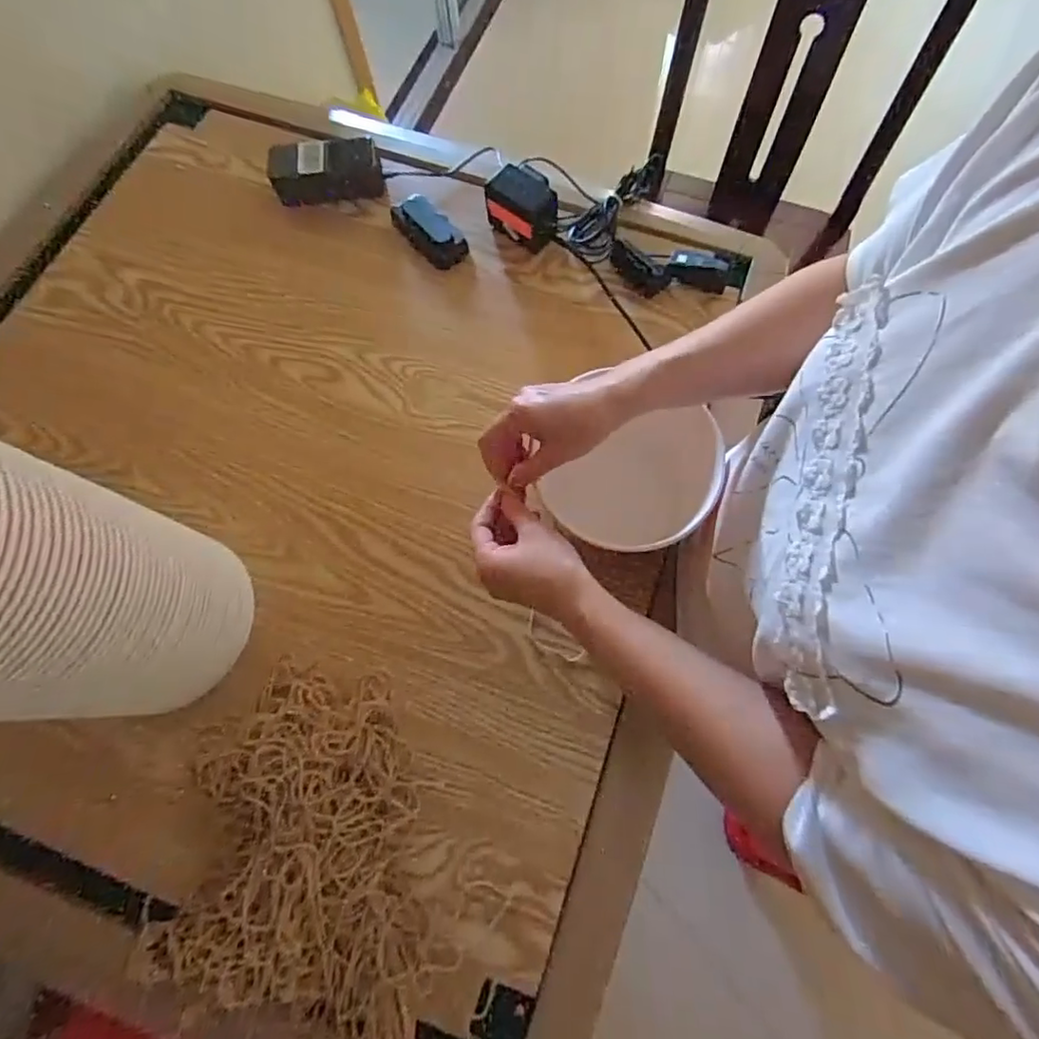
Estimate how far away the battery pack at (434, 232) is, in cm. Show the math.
Edge pixels: (402, 200), (459, 264)
Actual size ≈ 10.4 cm
Size in the image = √((459 − 402)² + (264 − 200)²) = 86 px
Focal length ≈ 610 px
Distance = focal length × actual size ÷ size in the image = 610 × 10.4 ÷ 86 = 73.8 cm
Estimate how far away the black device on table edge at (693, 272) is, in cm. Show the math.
Edge pixels: (667, 260), (729, 278)
Actual size ≈ 7.5 cm
Size in the image = √((729 − 667)² + (278 − 260)²) = 65 px
Distance = focal length × actual size ÷ size in the image = 610 × 7.5 ÷ 65 = 70.4 cm
